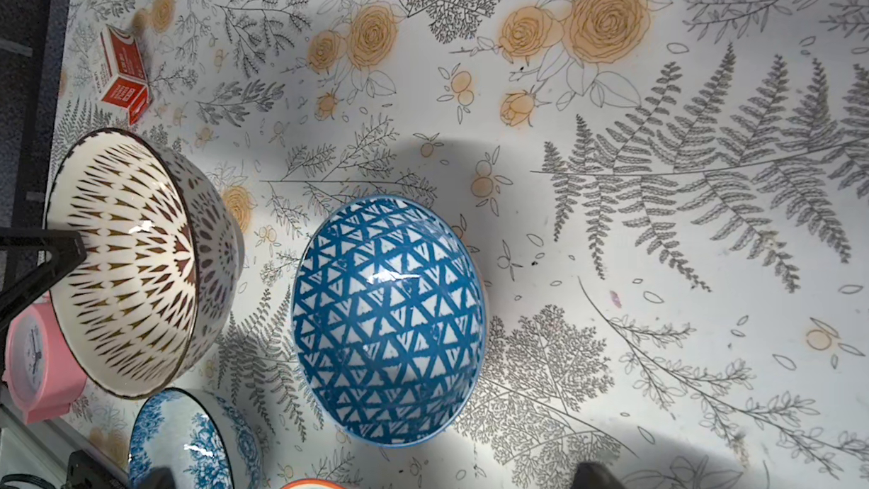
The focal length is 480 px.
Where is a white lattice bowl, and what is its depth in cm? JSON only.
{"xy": [145, 301], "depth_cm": 25.6}
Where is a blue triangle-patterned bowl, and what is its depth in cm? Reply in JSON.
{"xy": [390, 310], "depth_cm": 29.0}
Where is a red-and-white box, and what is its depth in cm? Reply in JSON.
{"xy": [121, 83], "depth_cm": 45.6}
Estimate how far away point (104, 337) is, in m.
0.240
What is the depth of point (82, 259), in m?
0.243
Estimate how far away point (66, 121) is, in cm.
56.3
